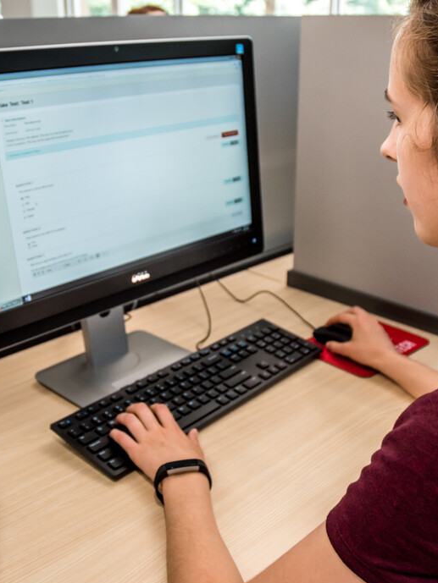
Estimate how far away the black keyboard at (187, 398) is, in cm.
93.1
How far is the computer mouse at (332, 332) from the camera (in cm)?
108.3
